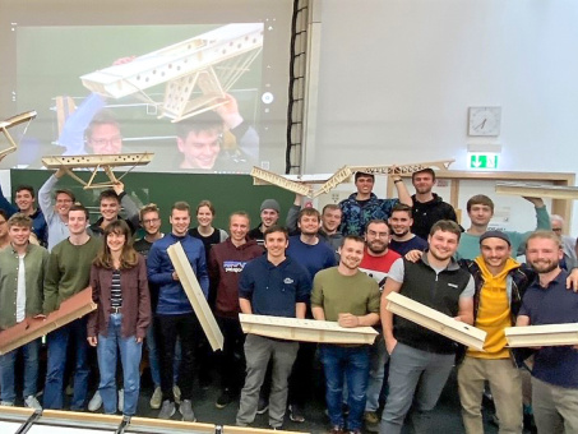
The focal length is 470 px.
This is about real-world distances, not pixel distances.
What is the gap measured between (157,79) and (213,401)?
12.4ft

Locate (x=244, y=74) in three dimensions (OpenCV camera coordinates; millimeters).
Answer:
(-558, -1714, 5679)

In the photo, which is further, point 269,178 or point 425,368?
point 269,178

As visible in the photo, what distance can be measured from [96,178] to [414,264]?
351 centimetres

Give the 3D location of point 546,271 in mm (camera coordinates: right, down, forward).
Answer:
(1342, 288, 2739)

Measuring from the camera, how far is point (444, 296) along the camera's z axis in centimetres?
286

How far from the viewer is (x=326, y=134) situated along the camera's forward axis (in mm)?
6027

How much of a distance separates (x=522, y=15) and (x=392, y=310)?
4.82 meters

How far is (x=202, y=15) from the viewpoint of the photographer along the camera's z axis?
5573 mm

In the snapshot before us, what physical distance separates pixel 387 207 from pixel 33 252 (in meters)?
2.83

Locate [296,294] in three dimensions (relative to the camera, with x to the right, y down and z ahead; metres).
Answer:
(0.04, 0.52, 3.20)

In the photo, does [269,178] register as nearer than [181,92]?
Yes

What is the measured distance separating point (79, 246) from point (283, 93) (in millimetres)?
3450

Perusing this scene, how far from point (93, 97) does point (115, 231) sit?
11.0 ft

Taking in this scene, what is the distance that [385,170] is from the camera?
176 inches

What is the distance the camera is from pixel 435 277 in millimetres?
2896

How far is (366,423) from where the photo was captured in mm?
3649

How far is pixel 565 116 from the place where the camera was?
614cm

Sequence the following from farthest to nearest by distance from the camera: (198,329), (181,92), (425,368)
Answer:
1. (181,92)
2. (198,329)
3. (425,368)

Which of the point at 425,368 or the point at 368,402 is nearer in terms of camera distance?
the point at 425,368

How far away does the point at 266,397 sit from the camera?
146 inches

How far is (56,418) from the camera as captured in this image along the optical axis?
1851 mm

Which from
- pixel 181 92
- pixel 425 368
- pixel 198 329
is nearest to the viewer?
pixel 425 368
